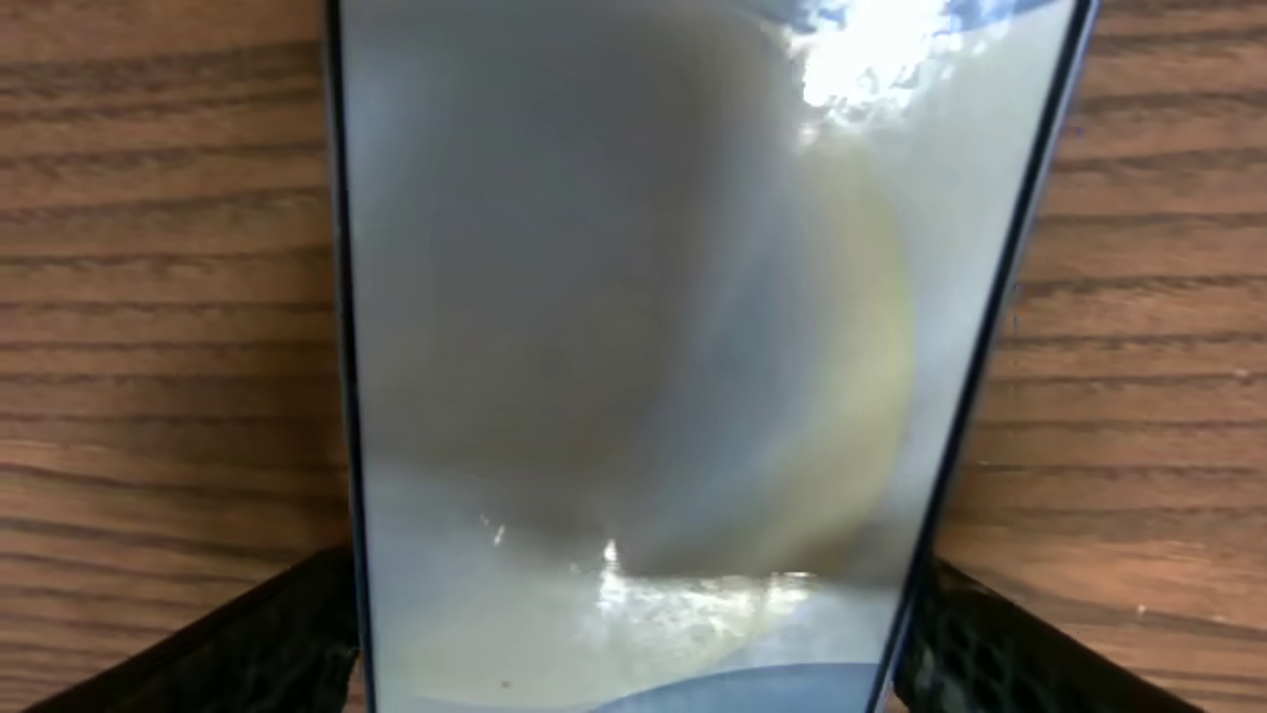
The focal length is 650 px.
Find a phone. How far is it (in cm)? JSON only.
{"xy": [687, 199], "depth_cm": 7.1}
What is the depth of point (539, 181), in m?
0.071
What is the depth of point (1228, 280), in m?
0.079
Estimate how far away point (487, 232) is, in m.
0.073
